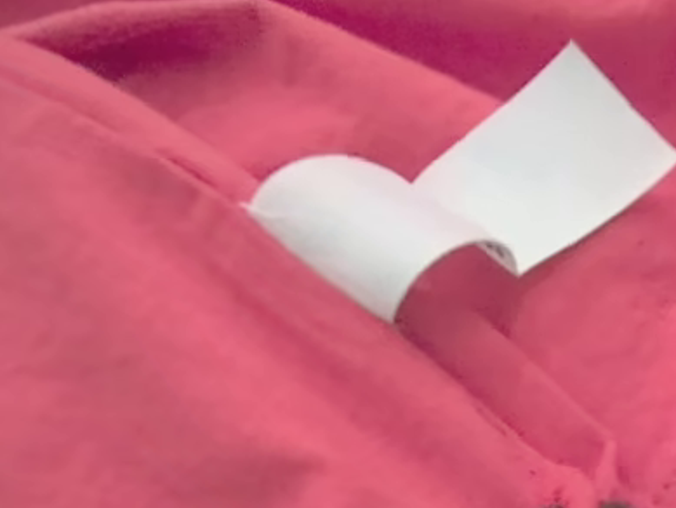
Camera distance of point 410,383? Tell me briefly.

Maybe 0.116 m.

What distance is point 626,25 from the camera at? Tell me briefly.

Its depth is about 0.145 m.

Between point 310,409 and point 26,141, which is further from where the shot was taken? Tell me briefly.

The farther one is point 26,141.

